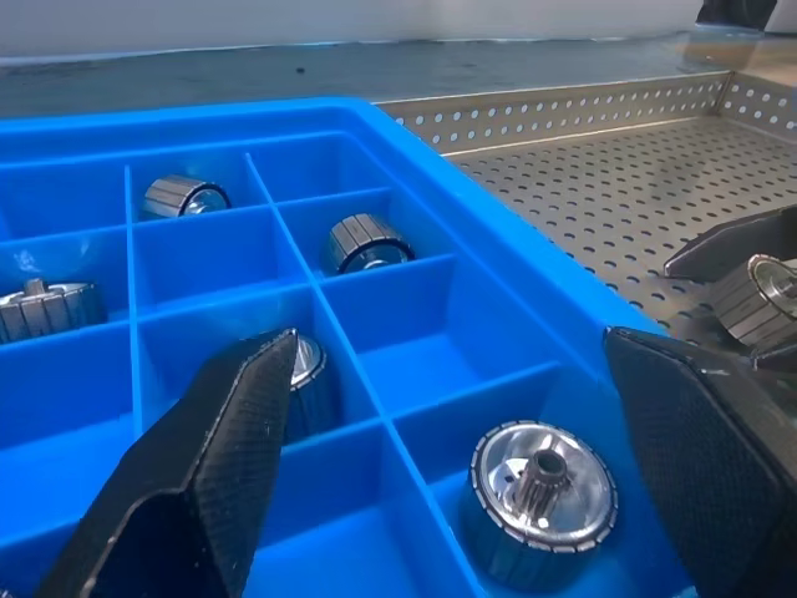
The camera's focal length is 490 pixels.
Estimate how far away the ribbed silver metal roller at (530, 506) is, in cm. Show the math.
True span ≈ 3.3 cm
Opposite edges: (465, 489), (611, 528)
Span in the image = √((611 - 465)² + (528 - 489)²) = 151 px
Depth = focal length × true span / span in the image = 490 × 3.3 / 151 = 10.7 cm
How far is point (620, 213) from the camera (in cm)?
29.8
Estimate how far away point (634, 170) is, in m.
0.356
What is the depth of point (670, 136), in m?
0.425
